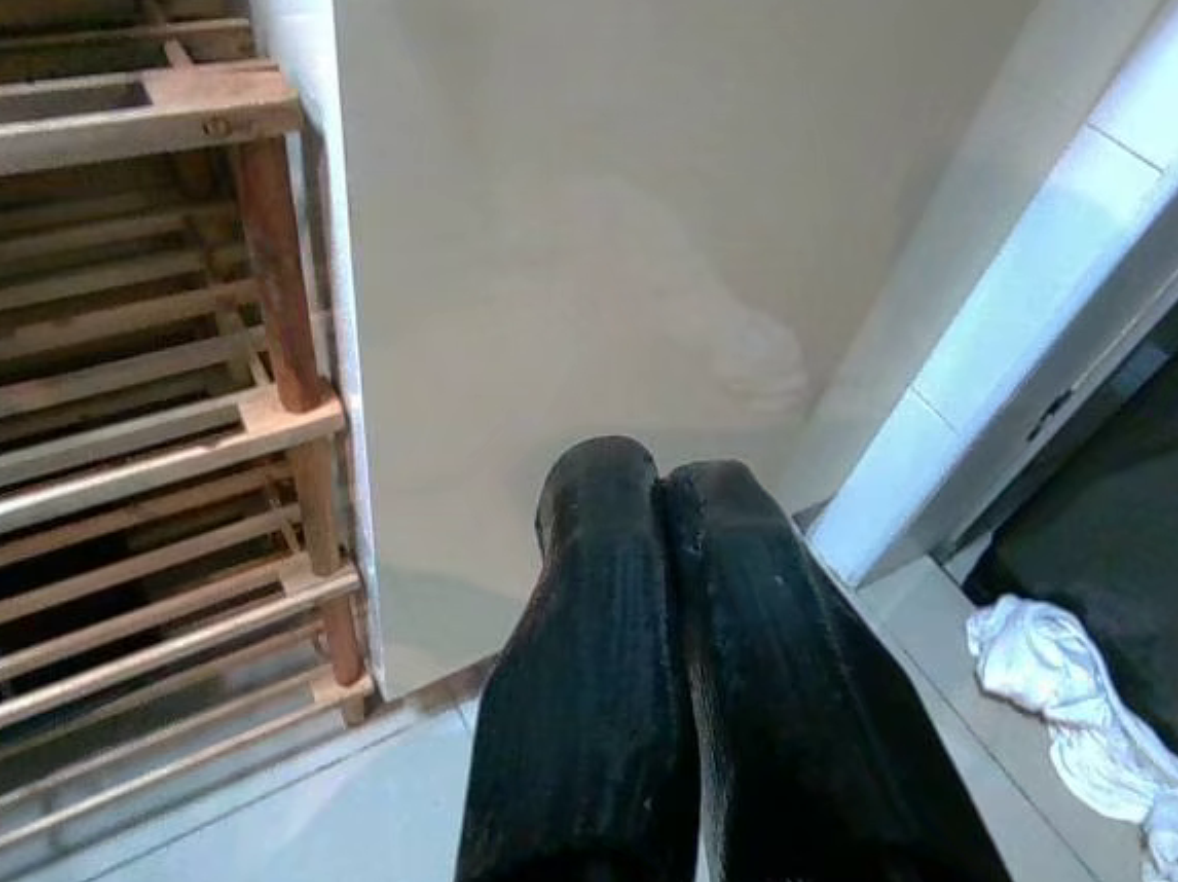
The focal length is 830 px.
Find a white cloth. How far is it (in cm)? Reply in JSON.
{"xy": [1092, 739], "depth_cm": 93.4}
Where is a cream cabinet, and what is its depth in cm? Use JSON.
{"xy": [615, 266], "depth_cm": 46.9}
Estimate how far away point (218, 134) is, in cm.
33.2
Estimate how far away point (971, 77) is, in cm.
51.7
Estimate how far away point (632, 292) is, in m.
0.495
